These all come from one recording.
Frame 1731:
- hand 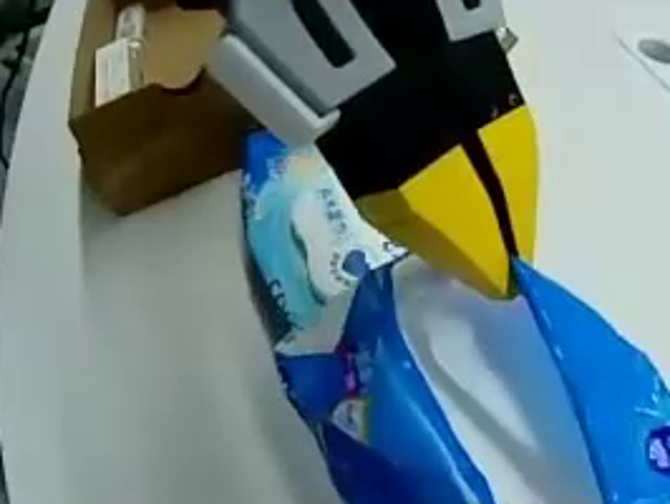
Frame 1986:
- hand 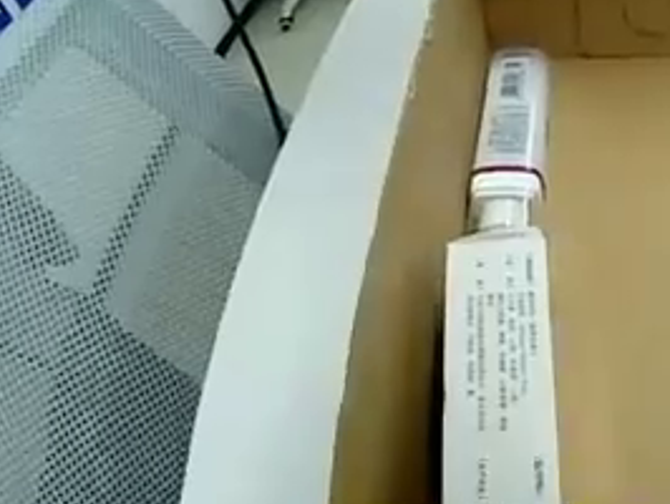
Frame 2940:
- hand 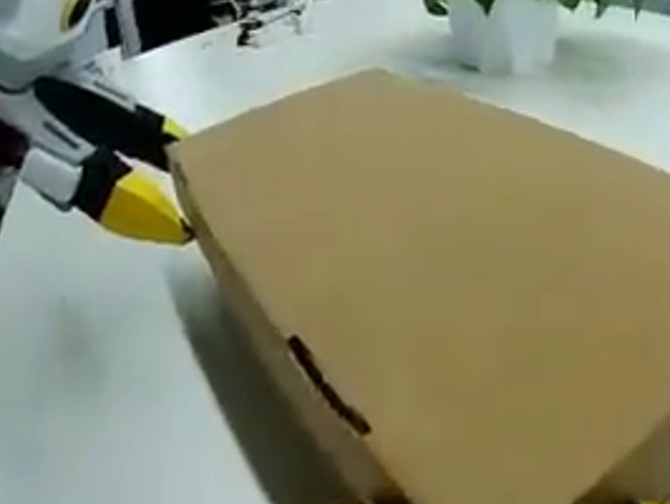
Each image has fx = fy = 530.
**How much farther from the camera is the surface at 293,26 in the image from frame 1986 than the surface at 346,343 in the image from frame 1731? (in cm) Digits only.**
181.2

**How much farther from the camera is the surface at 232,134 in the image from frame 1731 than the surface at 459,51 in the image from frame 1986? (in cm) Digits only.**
14.6

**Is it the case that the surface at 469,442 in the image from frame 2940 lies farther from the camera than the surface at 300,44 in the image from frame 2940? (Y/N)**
N

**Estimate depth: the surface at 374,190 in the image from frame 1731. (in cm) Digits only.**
12.1

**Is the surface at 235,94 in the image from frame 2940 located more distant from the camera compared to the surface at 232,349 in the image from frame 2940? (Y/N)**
Y

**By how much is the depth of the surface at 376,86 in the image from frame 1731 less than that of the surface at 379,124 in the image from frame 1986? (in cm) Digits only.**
17.0

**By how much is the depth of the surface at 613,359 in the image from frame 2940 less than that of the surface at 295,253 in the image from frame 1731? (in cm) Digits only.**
17.4

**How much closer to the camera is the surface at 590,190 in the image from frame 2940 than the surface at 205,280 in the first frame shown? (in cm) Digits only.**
15.8

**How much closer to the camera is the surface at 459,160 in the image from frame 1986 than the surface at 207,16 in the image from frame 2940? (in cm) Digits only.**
251.0

